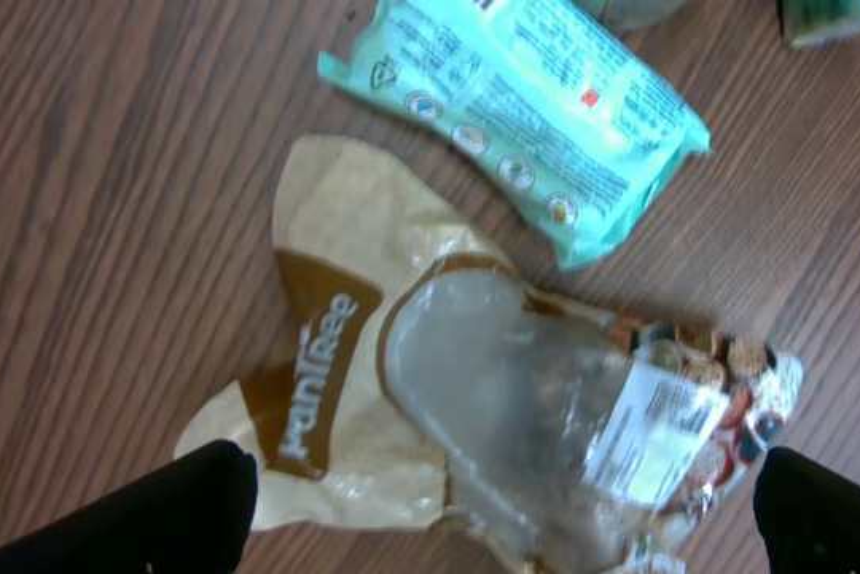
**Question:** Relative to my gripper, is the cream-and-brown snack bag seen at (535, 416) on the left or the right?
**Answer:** Right

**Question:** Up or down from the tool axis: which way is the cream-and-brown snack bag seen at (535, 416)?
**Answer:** Down

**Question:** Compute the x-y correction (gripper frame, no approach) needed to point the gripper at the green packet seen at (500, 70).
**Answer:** Right: 0.1 inches, up: 2.4 inches

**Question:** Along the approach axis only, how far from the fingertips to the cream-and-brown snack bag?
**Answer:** 3.4 inches

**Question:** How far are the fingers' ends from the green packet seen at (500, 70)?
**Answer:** 5.4 inches

